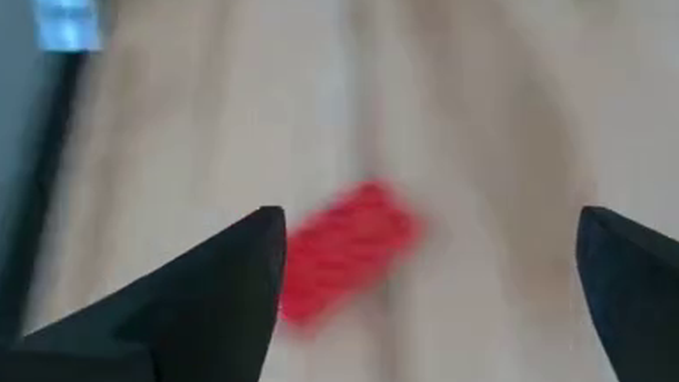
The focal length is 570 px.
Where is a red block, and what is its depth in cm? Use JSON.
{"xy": [355, 236], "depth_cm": 22.3}
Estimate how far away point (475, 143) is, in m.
0.251
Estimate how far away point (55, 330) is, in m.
0.061
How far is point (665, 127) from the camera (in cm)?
25.6
